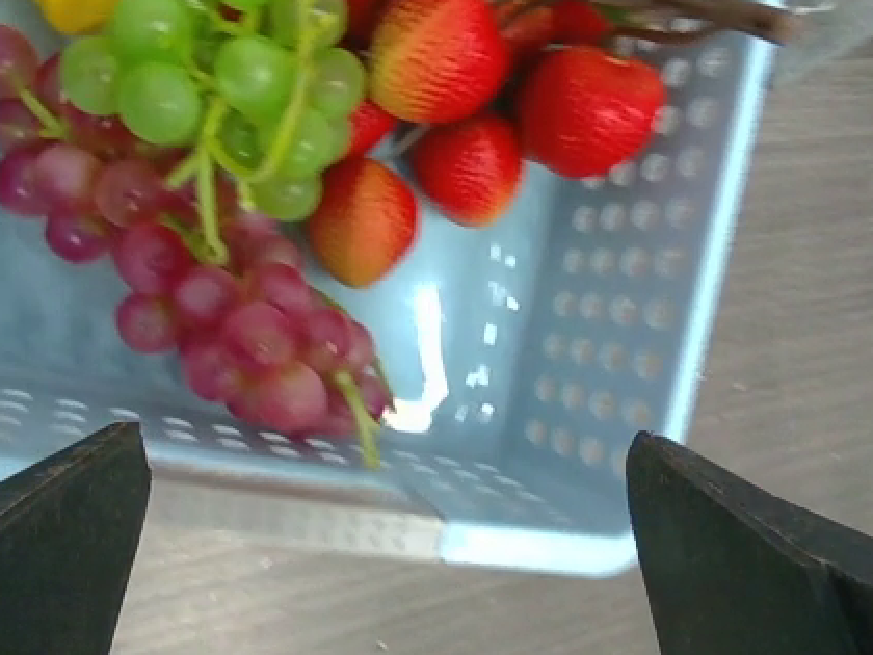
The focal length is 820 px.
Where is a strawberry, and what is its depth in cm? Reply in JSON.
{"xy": [589, 102], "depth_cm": 22.1}
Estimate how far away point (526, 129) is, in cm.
23.6
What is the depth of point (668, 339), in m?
0.23
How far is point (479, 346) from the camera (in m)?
0.29
